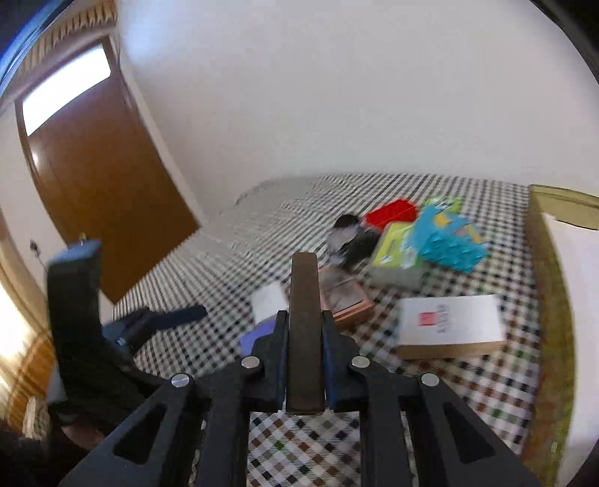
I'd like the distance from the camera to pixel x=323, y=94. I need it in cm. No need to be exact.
Close to 46 centimetres.

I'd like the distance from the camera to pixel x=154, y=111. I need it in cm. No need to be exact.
Close to 94 centimetres.

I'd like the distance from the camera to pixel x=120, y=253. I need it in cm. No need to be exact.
Close to 107 centimetres.

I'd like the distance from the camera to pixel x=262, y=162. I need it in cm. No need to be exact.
Close to 76 centimetres.

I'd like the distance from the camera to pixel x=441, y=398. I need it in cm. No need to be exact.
Close to 5 centimetres.

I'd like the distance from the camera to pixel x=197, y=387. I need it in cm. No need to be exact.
Close to 7 centimetres.

